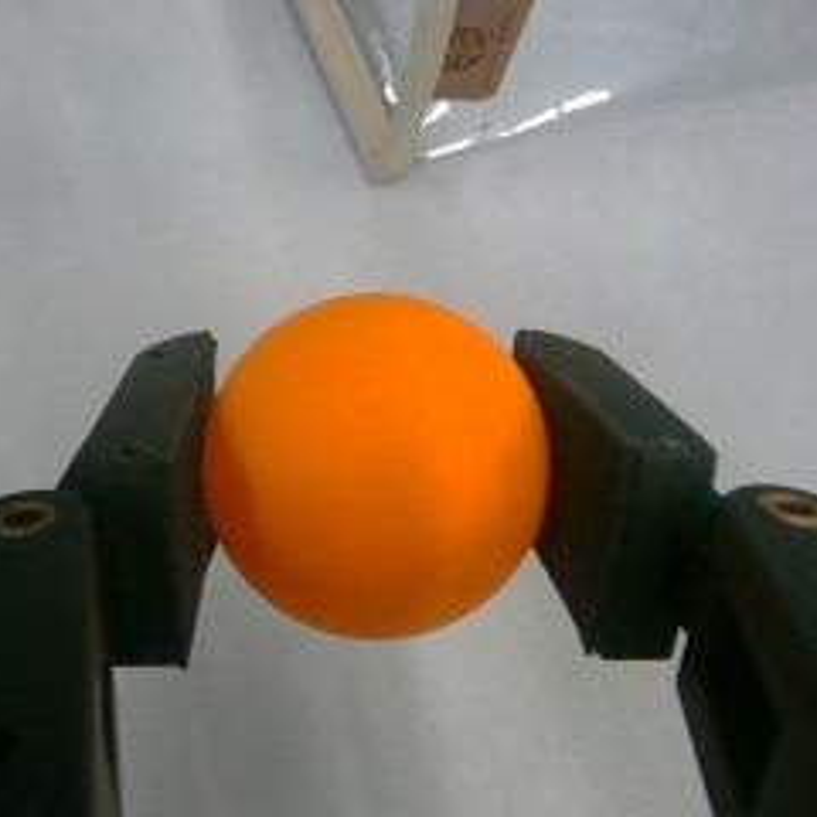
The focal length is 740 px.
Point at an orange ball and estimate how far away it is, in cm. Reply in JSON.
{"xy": [376, 440], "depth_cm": 8.4}
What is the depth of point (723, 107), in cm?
20.7
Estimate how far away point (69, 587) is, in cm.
6.4
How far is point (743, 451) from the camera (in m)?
0.186
